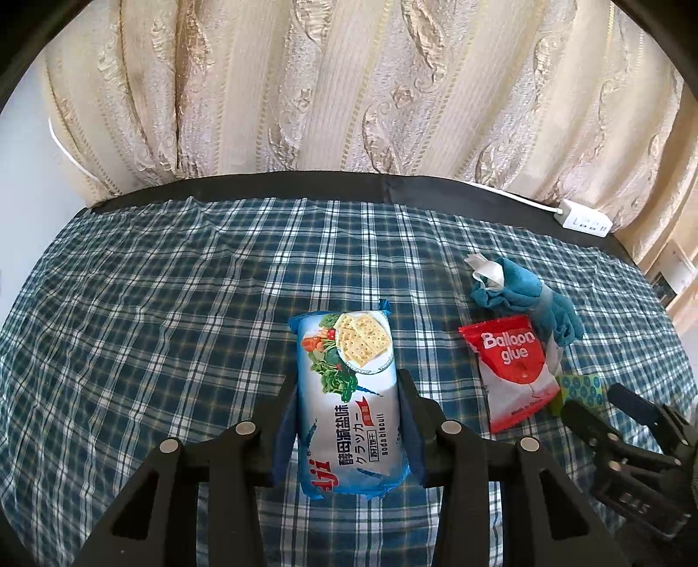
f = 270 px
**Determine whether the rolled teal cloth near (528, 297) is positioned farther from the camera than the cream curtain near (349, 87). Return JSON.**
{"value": false}

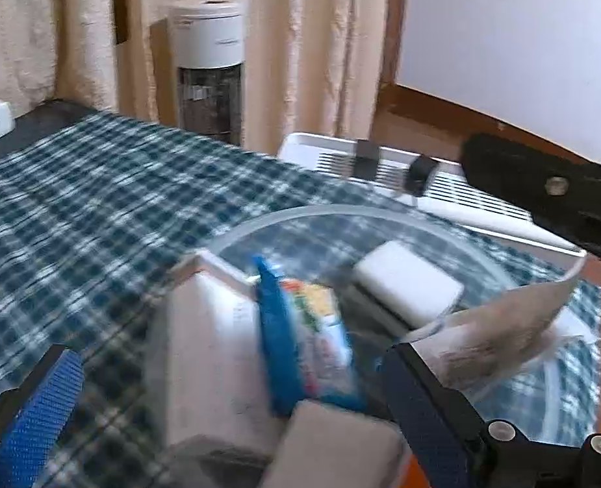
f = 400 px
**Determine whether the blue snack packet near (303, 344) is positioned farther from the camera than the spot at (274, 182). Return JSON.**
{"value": false}

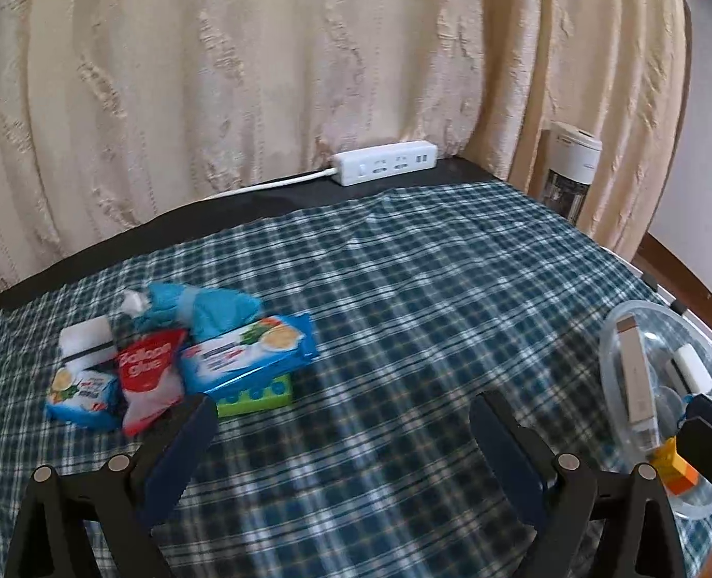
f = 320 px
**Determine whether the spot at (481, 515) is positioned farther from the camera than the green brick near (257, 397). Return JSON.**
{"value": false}

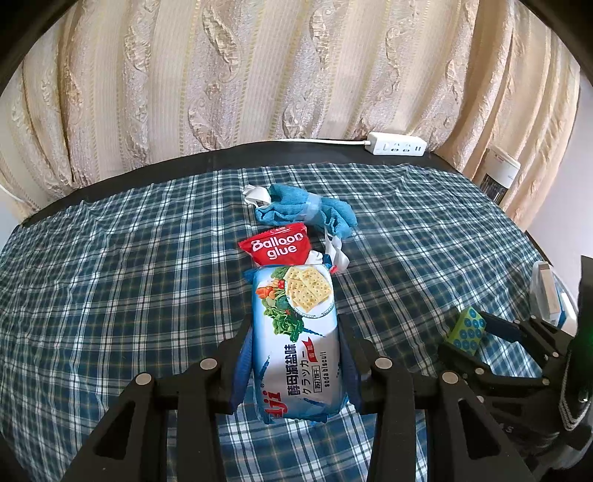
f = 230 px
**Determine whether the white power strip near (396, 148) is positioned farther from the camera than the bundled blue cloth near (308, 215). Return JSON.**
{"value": true}

